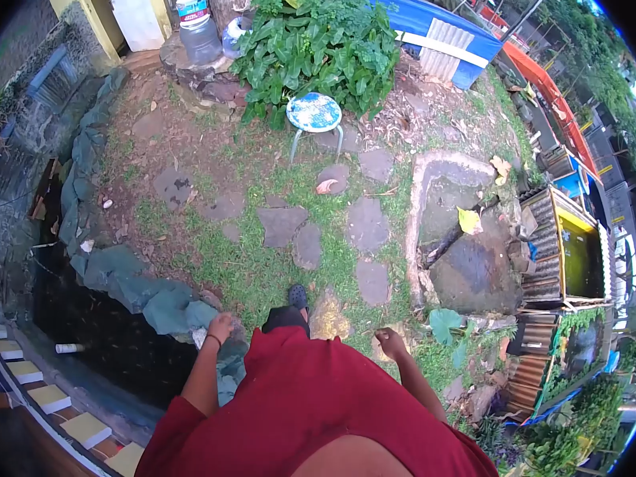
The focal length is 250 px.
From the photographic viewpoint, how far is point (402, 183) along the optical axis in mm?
1777

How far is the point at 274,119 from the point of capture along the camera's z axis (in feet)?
4.261

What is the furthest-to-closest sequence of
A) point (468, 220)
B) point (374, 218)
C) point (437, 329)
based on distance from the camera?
1. point (468, 220)
2. point (374, 218)
3. point (437, 329)

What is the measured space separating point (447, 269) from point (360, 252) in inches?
33.39

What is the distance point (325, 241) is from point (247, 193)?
62.5cm

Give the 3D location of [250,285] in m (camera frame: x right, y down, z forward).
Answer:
(-0.432, 0.299, 1.496)

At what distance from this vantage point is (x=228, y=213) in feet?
5.136

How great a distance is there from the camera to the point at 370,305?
1.555 meters

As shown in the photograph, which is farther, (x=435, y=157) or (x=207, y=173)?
(x=435, y=157)

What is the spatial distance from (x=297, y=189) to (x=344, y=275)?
26.09 inches

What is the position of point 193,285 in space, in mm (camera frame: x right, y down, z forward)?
(-804, 299, 1409)

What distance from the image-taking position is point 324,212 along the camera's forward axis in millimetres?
1629

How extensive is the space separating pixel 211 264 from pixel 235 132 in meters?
1.039

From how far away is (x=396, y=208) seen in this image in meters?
1.715

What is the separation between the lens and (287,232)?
1582 mm

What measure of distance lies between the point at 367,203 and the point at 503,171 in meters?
1.652

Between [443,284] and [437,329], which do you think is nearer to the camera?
[437,329]

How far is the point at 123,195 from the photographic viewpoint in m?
1.476

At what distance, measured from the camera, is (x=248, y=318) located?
144.4cm

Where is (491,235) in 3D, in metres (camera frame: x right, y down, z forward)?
(1.714, -0.042, 1.972)

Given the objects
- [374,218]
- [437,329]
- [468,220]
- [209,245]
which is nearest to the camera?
[437,329]

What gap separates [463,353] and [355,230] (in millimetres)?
1217

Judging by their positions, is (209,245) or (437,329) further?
(209,245)
